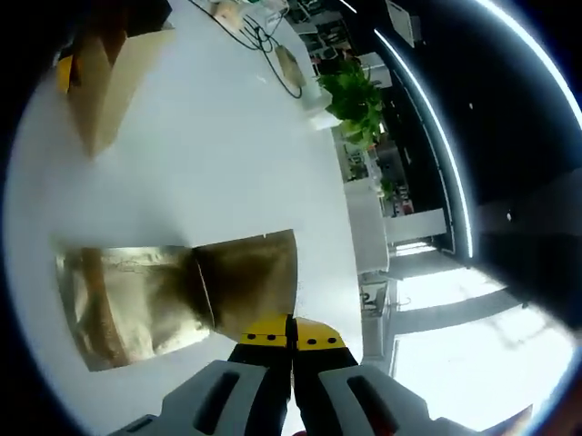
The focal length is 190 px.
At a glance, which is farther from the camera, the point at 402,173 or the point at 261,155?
the point at 402,173

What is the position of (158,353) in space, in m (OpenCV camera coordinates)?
(-0.150, 0.139, 0.128)

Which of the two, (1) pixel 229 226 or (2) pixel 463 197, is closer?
(1) pixel 229 226

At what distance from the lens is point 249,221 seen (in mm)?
324

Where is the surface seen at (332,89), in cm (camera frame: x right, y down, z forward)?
(11.9, -48.5, 57.0)

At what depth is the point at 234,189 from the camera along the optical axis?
0.301m

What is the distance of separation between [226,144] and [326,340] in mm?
321

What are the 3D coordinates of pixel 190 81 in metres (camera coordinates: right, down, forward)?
(-0.186, -0.243, 0.223)

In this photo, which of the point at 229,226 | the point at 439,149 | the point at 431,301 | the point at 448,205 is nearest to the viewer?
the point at 229,226

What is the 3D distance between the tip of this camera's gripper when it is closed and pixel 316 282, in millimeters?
400

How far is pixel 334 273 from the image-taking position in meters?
0.643

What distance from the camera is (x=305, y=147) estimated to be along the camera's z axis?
0.616 metres

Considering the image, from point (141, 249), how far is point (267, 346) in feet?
0.553

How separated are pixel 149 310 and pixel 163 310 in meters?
0.017

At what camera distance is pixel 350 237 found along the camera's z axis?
933mm

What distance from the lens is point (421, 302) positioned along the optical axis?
239.9cm

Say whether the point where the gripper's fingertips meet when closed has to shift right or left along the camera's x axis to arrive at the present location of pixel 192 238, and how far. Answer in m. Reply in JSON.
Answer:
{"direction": "left", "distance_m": 0.147}

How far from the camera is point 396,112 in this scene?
4.953 metres

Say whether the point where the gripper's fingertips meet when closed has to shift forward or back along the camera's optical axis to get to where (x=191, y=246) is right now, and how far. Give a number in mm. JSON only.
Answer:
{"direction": "forward", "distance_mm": 87}

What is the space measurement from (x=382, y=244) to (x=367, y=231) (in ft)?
0.371

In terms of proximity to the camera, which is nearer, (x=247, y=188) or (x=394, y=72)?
(x=247, y=188)

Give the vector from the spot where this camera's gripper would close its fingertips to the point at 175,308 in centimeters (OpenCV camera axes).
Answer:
(-14.9, 3.9, 3.9)

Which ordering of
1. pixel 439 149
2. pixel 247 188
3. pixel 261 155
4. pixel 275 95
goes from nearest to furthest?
pixel 247 188 < pixel 261 155 < pixel 275 95 < pixel 439 149

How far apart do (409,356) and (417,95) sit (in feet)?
17.115

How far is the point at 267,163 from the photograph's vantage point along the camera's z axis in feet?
1.317

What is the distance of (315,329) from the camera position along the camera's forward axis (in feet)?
0.296

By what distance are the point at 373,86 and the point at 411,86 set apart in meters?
4.822
